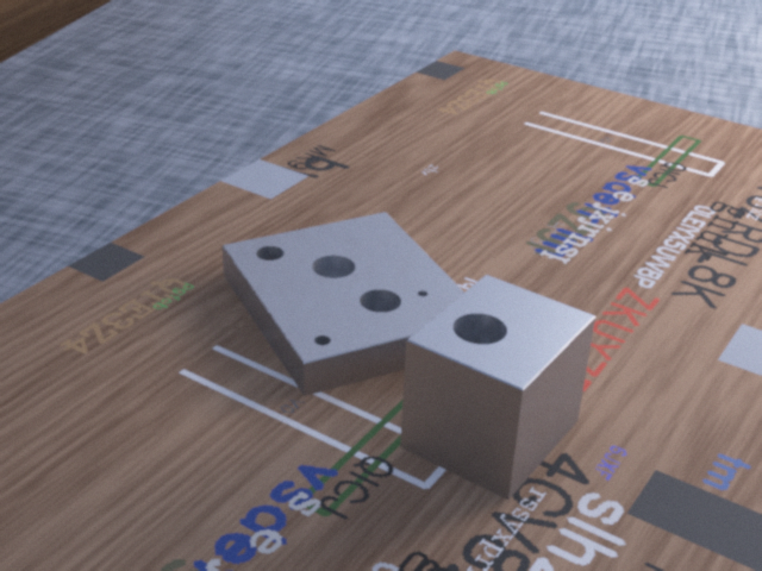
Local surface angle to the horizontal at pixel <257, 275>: 0 deg
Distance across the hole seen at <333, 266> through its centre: 0.021 meters
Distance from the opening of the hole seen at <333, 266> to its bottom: 0.007 meters
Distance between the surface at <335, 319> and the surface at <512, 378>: 0.117 meters
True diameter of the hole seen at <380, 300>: 0.019 meters
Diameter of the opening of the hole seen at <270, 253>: 0.014 meters
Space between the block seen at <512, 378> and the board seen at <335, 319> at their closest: 0.017 meters
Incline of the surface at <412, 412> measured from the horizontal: 90 deg
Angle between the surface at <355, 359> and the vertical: 0 deg
